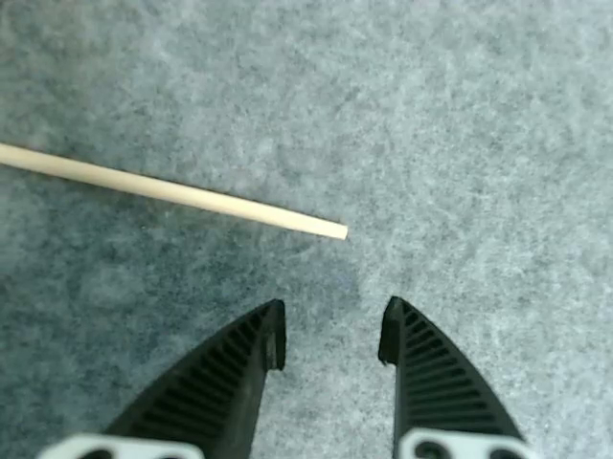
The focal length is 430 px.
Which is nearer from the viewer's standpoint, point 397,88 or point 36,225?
point 36,225

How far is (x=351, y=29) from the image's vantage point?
5.92 inches

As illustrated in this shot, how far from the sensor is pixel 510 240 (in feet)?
0.496

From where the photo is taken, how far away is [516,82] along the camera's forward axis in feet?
0.520

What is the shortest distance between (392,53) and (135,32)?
3.36 inches

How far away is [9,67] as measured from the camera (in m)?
0.132

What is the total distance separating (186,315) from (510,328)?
0.107 metres

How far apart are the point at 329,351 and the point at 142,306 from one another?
0.192 ft

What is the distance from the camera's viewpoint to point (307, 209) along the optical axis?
0.462ft

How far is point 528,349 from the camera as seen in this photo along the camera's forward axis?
0.482 ft

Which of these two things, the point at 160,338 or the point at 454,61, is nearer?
the point at 160,338

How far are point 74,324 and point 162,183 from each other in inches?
1.88

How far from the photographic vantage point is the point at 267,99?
0.466 feet

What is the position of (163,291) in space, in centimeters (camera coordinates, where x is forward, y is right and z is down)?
(13.0, -4.7, 1.8)

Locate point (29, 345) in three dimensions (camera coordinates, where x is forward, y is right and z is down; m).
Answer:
(0.122, -0.082, 0.033)

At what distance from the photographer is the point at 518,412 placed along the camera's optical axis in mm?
144

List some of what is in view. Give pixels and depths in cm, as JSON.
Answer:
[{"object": "single chopstick", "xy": [173, 189], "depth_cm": 13.0}]
